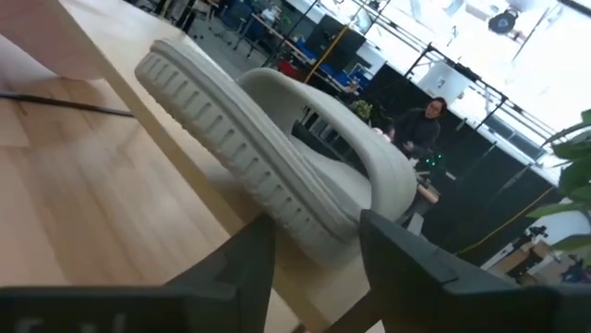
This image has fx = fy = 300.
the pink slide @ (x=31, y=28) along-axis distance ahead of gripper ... 25.3 centimeters
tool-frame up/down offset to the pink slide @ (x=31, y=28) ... Up: 8.4 centimeters
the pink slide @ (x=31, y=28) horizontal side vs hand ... Left
